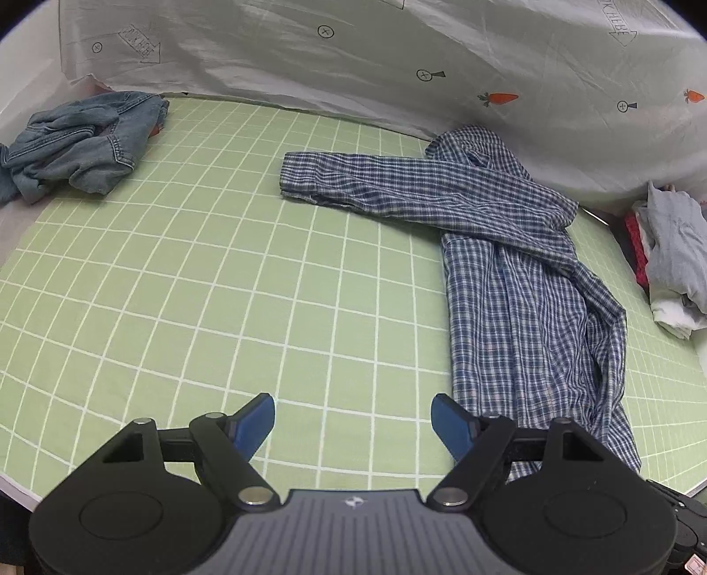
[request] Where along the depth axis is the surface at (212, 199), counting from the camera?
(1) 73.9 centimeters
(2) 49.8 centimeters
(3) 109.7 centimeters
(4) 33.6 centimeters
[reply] 4
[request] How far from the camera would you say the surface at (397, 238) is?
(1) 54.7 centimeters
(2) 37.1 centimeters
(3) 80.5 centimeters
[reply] 2
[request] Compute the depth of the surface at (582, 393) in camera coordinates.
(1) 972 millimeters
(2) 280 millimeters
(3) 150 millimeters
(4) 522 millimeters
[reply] 2
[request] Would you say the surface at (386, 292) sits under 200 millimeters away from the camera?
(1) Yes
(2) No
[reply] 2
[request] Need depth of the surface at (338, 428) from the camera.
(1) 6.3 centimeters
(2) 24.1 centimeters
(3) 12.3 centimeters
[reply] 2
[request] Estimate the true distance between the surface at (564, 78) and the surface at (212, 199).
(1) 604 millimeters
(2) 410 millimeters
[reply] 1
